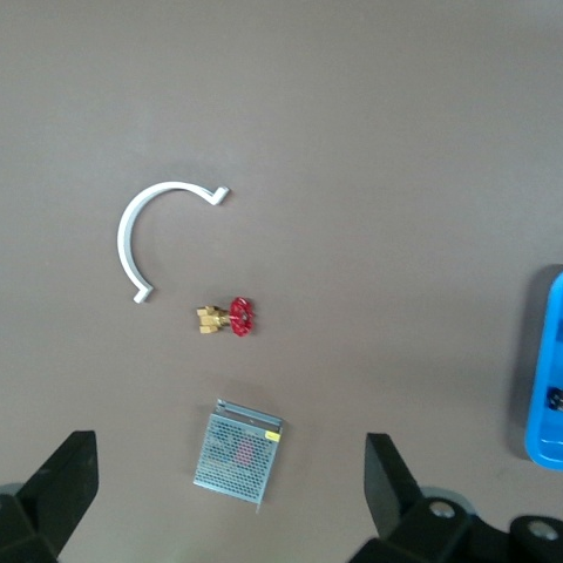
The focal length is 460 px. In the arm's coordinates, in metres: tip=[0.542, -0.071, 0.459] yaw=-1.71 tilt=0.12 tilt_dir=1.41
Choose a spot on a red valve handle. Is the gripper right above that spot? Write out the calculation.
Red valve handle: at (241, 310)
Spot straight below the gripper: (294, 302)
Gap right in the image ≈ -0.068 m
Gap up in the image ≈ -0.005 m
Image right, in the arm's axes = (cos(yaw), sin(yaw)) = (cos(-1.71), sin(-1.71)) = (-0.139, -0.990)
Image up, in the arm's axes = (-sin(yaw), cos(yaw)) = (0.990, -0.139)
Move = gap right × image right + gap up × image up = -0.068 × (-0.139, -0.990) + (-0.005) × (0.990, -0.139) = (0.005, 0.068) m
Goal = tip + move = (0.542, -0.071) + (0.005, 0.068) = (0.547, -0.003) m
Length of the move = √(0.005² + 0.068²) = 0.068 m
Lined up (within 0.02 m)? 0.068 ≥ 0.02, so no
